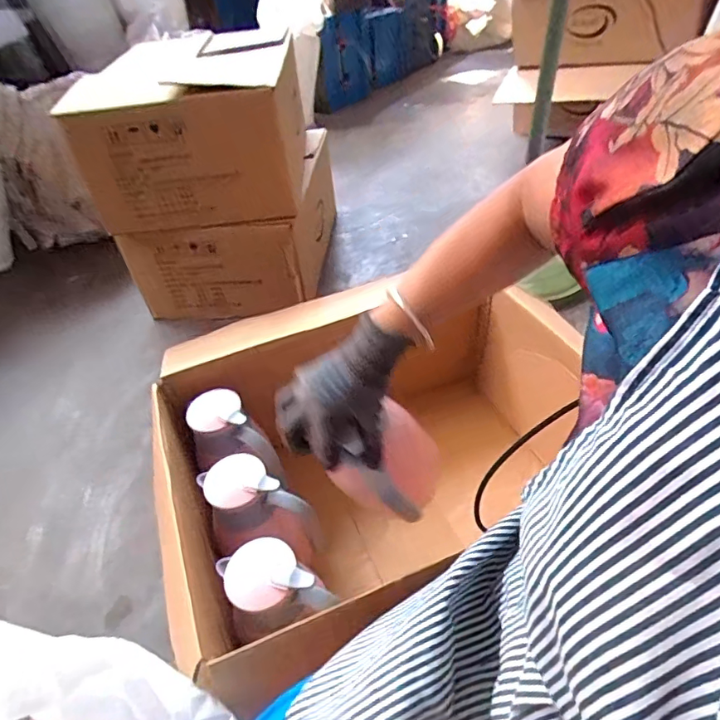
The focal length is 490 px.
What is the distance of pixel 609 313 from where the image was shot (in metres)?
0.238

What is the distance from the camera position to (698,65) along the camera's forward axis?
206mm

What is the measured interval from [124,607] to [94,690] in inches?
14.31

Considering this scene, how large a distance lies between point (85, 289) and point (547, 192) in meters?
1.586

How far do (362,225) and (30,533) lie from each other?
1.238 meters

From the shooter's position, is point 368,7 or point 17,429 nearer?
point 17,429

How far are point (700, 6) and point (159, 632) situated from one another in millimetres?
2189

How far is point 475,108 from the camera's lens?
237.4 cm

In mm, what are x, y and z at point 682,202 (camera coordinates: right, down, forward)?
(133, -65, 203)

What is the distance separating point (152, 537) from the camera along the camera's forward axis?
2.962ft

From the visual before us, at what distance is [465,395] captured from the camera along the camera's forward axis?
979mm

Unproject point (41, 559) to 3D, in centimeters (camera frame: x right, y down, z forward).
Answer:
(-58.3, 36.5, 90.4)

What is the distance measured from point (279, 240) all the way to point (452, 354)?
53.1 centimetres

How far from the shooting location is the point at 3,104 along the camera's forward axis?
157.1 cm

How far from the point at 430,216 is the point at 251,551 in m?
1.337

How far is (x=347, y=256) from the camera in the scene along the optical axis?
1.520 metres

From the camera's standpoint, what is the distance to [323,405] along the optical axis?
1.603 ft

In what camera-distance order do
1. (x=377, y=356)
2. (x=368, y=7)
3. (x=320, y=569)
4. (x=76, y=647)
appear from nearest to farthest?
(x=377, y=356), (x=76, y=647), (x=320, y=569), (x=368, y=7)

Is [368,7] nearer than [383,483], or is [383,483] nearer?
[383,483]

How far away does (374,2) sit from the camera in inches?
92.41

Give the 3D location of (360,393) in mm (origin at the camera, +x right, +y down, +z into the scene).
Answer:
(0, 33, 485)

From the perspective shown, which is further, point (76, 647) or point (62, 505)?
point (62, 505)

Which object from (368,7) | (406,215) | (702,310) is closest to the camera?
(702,310)
